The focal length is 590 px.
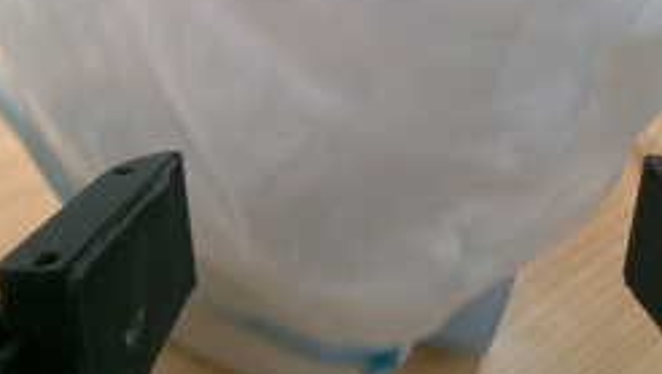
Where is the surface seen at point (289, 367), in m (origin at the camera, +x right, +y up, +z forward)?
(-0.017, -0.076, 0.248)

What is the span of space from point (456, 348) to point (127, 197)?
8.17 inches

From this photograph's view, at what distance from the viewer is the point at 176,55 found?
0.13 metres

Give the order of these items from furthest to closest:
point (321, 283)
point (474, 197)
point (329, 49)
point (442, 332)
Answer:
point (442, 332), point (474, 197), point (321, 283), point (329, 49)

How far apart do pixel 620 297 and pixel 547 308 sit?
4.6 cm

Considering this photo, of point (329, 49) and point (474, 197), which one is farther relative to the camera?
point (474, 197)

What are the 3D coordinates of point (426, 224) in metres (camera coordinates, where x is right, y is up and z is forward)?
(0.028, -0.011, 0.166)

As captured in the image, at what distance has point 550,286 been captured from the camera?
1.061 ft

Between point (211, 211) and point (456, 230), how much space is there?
0.07m

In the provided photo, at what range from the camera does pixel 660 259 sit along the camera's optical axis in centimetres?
9.4

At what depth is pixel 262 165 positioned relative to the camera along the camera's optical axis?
0.439 feet

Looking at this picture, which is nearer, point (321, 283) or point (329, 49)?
point (329, 49)

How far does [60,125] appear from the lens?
0.14 m

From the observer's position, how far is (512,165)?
5.80 inches

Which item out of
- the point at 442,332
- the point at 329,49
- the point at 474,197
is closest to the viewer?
the point at 329,49

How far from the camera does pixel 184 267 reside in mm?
108

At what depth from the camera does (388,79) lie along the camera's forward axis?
128 mm

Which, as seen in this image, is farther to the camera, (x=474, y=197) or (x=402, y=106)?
(x=474, y=197)

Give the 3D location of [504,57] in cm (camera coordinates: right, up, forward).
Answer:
(3.9, 2.9, 12.8)

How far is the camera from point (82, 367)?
74mm

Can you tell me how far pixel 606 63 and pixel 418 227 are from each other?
2.57 inches

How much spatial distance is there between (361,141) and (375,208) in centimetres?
2.3

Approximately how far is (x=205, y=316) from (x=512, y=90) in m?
0.16
